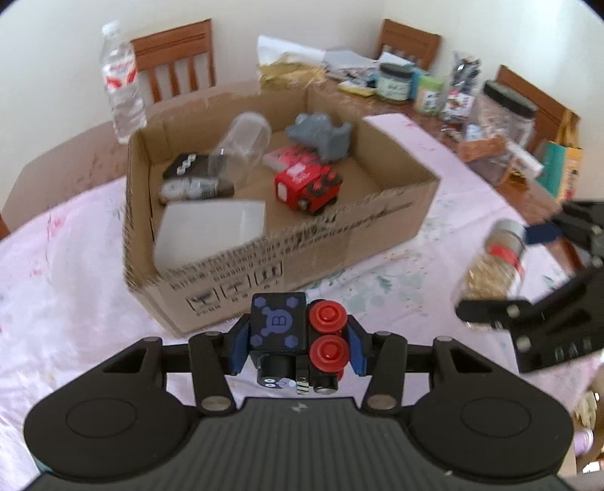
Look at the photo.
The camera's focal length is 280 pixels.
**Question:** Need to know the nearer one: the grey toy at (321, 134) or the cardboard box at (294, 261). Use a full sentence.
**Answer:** Of the grey toy at (321, 134) and the cardboard box at (294, 261), the shallower in depth is the cardboard box.

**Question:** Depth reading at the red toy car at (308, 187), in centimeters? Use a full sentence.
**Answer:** In camera coordinates, the red toy car at (308, 187) has a depth of 24.7 cm.

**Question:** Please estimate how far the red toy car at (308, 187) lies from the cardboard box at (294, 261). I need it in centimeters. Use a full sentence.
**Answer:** Going straight from the red toy car at (308, 187) to the cardboard box at (294, 261) covers 8.4 cm.

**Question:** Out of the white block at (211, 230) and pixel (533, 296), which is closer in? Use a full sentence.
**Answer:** Looking at the white block at (211, 230) and pixel (533, 296), the camera sits closer to the white block at (211, 230).

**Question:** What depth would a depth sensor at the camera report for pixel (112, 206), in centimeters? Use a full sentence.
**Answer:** The distance from the camera to pixel (112, 206) is 29.0 cm.

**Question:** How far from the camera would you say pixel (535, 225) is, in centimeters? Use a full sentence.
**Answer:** Relative to the camera, pixel (535, 225) sits at a depth of 16.8 cm.

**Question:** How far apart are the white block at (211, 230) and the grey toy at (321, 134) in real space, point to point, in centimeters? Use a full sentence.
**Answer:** The real-world distance between the white block at (211, 230) and the grey toy at (321, 134) is approximately 16.0 cm.

